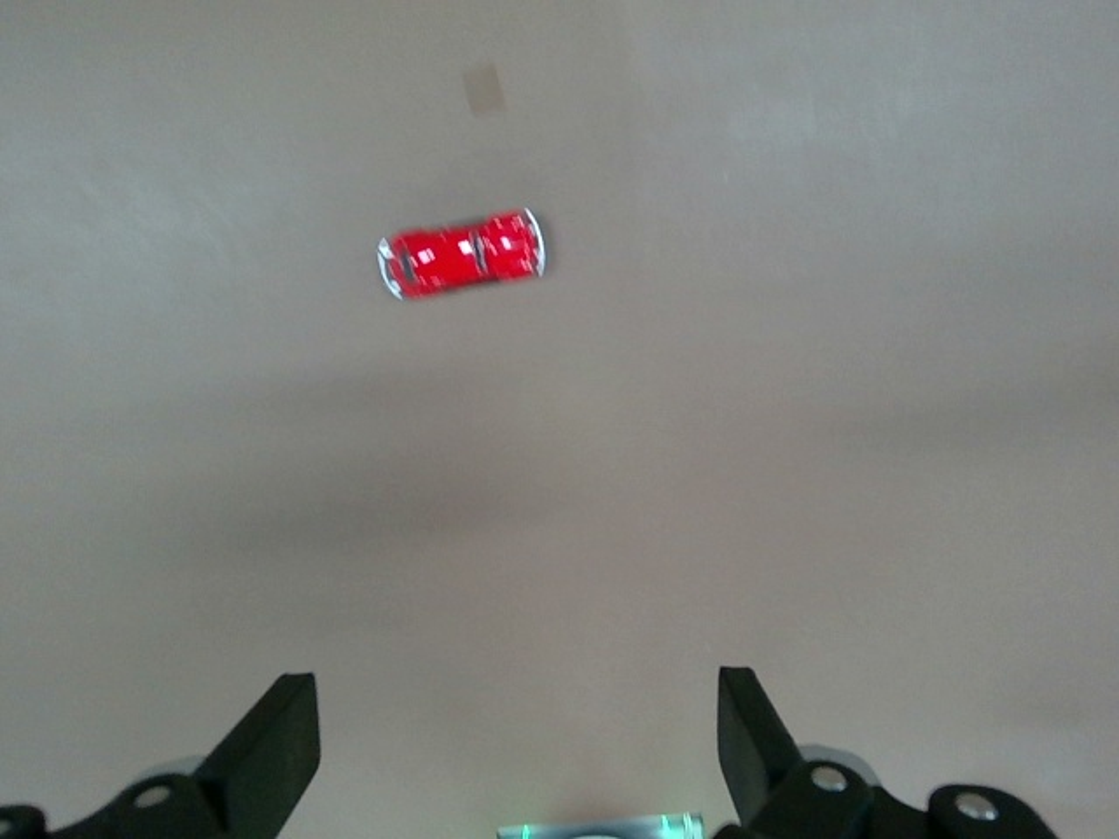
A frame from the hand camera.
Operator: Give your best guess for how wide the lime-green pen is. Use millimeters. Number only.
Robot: Lime-green pen not found.
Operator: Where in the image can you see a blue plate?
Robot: Blue plate not found.
Operator: Before I do anything, I need to know how wide the red beetle toy is. Use millimeters. Number only.
Robot: 41
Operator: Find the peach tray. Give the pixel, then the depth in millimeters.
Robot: Can't see any peach tray.
